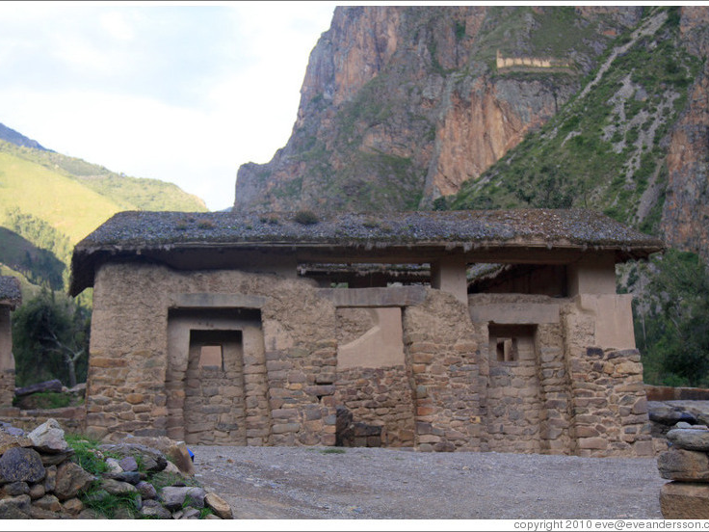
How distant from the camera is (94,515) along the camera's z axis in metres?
6.76

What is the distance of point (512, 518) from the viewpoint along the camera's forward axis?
7999 millimetres

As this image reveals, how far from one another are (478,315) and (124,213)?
7.18 metres

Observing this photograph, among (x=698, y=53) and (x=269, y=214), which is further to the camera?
(x=698, y=53)

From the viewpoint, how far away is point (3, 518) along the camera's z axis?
248 inches

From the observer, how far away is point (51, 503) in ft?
21.9

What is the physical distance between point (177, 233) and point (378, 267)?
561 centimetres

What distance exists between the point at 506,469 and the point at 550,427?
407 centimetres

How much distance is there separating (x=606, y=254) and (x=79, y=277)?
10168 millimetres

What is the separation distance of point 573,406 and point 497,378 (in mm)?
1497

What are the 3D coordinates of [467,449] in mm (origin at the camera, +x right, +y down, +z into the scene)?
(2023, 3281, 14606)

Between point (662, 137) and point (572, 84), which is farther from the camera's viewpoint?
point (572, 84)

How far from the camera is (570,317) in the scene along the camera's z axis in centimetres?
1555

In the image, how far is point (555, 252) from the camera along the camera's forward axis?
15.7 meters

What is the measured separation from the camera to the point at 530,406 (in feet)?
51.8

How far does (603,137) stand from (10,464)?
55812 millimetres

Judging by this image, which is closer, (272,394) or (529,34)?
(272,394)

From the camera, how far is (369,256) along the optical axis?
15.5 m

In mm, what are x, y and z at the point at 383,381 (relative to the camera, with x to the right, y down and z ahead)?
(651, 2554, 18091)

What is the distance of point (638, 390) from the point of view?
15.3 m

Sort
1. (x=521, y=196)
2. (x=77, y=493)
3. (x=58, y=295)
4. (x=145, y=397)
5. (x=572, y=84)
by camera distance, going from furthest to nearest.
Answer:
(x=572, y=84), (x=58, y=295), (x=521, y=196), (x=145, y=397), (x=77, y=493)

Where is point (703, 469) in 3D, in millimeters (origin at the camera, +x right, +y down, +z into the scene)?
(3083, 1799, 7247)

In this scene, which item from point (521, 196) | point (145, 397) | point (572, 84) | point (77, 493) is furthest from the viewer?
point (572, 84)
